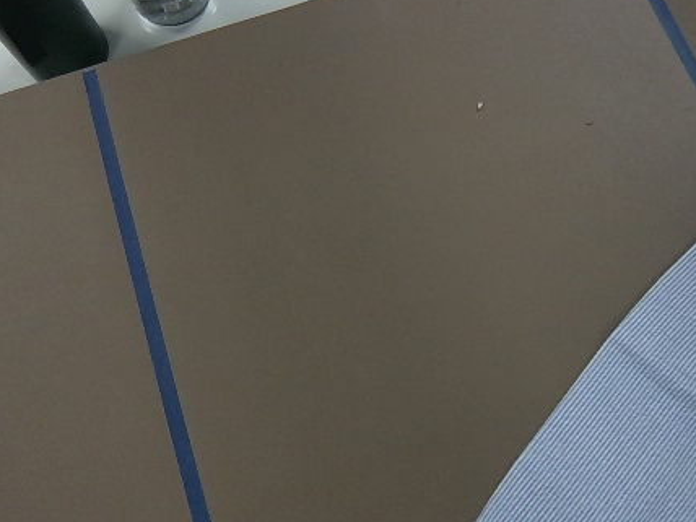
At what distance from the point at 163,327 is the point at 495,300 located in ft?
0.693

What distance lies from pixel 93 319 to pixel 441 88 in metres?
0.278

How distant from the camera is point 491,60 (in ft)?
1.744

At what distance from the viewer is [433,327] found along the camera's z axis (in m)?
0.473

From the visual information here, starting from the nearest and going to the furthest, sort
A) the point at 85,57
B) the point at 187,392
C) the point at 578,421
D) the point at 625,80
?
the point at 578,421, the point at 187,392, the point at 625,80, the point at 85,57

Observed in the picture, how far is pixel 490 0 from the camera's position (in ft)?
1.797

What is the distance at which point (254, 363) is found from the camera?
477 mm

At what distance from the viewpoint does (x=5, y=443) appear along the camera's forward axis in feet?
1.562

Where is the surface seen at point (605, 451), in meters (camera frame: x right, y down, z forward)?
(0.153, 0.113, 0.437)

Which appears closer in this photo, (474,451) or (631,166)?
(474,451)

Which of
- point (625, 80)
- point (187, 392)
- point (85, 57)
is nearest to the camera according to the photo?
point (187, 392)

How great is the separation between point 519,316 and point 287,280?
5.93 inches

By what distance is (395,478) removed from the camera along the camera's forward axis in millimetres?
445

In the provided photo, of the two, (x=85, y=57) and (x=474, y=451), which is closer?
(x=474, y=451)

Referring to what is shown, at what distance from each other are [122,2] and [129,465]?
425 millimetres

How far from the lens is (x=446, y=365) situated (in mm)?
464

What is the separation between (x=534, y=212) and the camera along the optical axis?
0.492 meters

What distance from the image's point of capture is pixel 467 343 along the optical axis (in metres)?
0.467

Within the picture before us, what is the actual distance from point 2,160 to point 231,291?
19.0 centimetres

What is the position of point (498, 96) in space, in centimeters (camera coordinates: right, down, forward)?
(10.4, -11.4, 52.2)

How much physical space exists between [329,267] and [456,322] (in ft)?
0.294

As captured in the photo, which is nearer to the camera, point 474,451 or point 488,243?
point 474,451

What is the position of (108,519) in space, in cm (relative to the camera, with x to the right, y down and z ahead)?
(-14.1, 15.2, 45.5)
